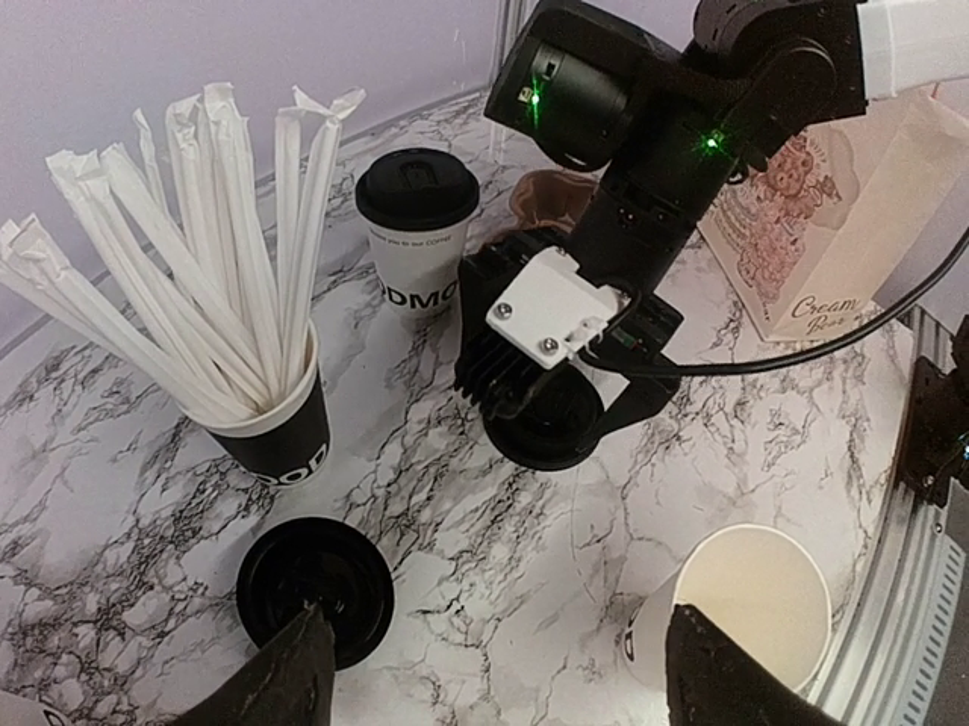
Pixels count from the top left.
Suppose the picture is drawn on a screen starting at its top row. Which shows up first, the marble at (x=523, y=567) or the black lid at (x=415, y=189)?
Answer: The black lid
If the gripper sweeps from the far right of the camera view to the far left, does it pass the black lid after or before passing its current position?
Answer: After
